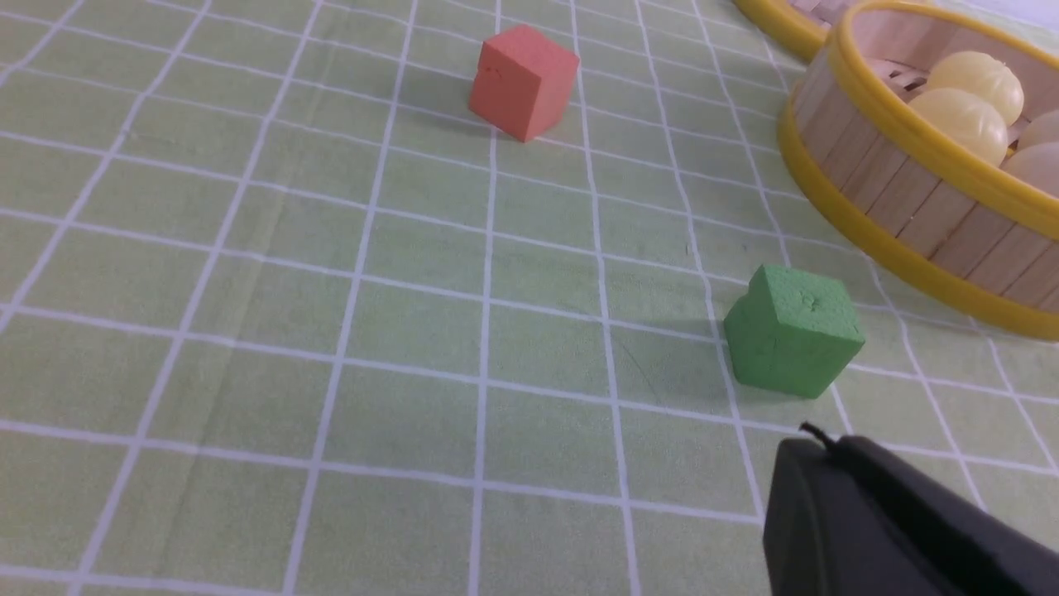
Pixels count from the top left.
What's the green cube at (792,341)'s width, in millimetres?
53

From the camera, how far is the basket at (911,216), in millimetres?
362

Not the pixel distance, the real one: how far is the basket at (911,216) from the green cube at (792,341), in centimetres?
13.6

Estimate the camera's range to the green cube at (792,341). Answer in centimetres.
27.4

